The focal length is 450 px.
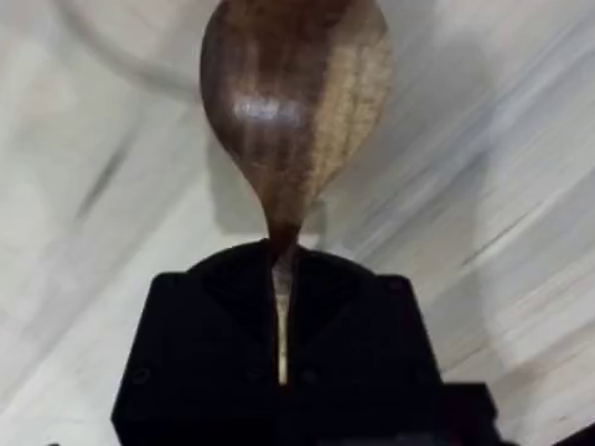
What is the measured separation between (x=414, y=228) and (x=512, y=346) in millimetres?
110

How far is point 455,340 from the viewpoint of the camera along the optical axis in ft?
0.912

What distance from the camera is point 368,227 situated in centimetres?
23.4

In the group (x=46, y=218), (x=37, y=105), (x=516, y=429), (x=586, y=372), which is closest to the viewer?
(x=37, y=105)

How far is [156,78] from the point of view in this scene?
0.623 ft

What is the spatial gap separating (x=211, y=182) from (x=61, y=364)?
0.163m

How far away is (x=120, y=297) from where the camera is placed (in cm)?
25.2

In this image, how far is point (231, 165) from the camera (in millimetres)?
213

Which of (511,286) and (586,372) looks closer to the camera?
(511,286)

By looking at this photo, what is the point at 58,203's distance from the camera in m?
0.220

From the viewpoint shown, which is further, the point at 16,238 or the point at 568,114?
the point at 16,238

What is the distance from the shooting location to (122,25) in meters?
0.178

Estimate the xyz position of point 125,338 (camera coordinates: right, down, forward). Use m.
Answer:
(-0.103, 0.070, 0.269)

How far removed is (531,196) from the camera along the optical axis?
22.8 centimetres

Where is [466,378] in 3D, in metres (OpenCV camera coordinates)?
(0.107, 0.099, 0.295)

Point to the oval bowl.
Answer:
[296, 104]

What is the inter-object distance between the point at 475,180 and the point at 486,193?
0.035 feet

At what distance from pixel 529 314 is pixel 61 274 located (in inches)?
10.46
